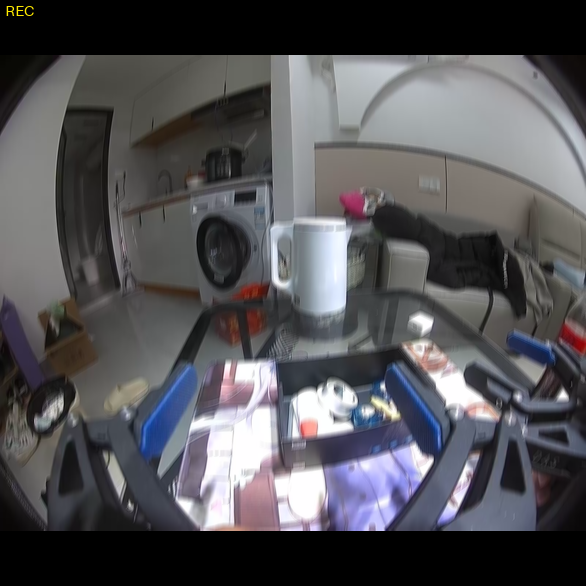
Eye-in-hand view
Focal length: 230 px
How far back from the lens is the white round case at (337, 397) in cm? ~24.5cm
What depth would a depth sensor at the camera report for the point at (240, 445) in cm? ~22.5cm
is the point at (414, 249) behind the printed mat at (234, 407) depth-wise Yep
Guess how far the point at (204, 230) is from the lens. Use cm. ~134.5cm
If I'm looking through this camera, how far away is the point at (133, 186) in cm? ~179.8cm
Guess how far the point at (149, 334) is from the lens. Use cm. ~125.7cm
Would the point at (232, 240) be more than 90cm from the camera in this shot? Yep
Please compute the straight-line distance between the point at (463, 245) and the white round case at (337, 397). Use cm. ~128.5cm
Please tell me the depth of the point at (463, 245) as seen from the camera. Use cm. ~100.1cm
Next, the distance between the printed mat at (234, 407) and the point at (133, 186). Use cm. ~265.7cm
